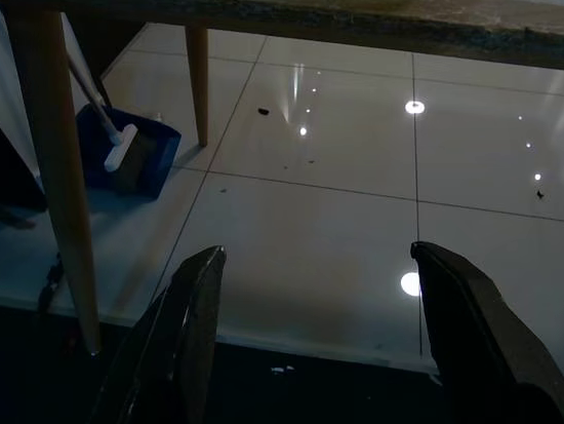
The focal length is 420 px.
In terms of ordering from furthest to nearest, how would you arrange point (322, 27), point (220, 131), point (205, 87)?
point (220, 131), point (205, 87), point (322, 27)

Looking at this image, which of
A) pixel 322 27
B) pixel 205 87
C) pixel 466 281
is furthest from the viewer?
pixel 205 87

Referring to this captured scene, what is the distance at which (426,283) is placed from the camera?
4.03 inches

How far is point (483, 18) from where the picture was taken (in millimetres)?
203

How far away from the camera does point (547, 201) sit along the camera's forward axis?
1.099 m

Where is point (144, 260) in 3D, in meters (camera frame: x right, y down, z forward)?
(-0.326, 0.113, 1.008)

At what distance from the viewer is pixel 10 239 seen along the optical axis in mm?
1043

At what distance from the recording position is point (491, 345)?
0.233ft

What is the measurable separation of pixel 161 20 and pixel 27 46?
9.67 inches

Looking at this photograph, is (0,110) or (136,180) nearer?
(0,110)

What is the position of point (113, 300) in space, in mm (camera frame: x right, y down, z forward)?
(-371, 193, 940)

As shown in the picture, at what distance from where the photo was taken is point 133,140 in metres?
1.156

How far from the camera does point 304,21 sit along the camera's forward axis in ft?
0.701

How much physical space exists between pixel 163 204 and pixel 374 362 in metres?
0.650

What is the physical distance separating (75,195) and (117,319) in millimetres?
438

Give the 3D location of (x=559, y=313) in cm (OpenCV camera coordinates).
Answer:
(59.7, 21.8, 90.4)

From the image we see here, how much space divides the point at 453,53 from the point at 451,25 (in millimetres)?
17

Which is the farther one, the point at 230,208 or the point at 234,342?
the point at 230,208

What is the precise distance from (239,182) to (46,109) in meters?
0.719

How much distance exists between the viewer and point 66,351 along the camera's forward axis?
0.864 meters

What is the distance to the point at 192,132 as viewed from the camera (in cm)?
129.3

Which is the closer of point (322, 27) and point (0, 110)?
point (322, 27)

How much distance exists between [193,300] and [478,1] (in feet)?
0.719
